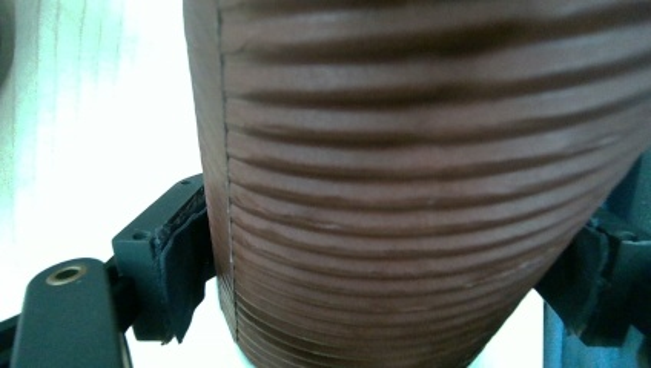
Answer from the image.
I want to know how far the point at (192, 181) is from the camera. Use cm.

8.4

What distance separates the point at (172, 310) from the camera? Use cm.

6.4

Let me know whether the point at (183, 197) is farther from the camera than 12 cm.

No

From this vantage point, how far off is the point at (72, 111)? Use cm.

12.8

